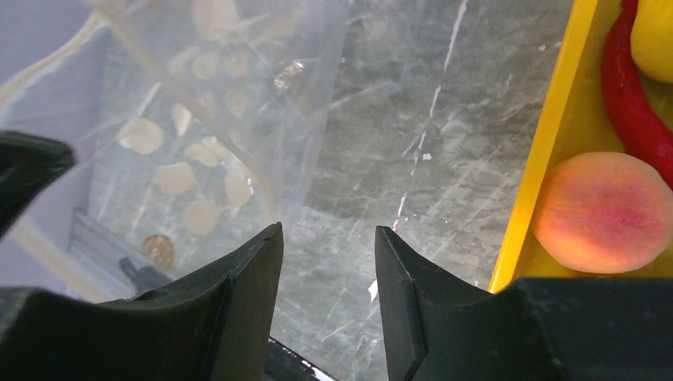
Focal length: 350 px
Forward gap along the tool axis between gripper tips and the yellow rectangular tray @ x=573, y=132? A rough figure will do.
116 millimetres
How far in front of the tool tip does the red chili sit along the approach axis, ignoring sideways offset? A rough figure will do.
87 millimetres
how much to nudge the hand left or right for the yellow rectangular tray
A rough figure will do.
179 millimetres to the right
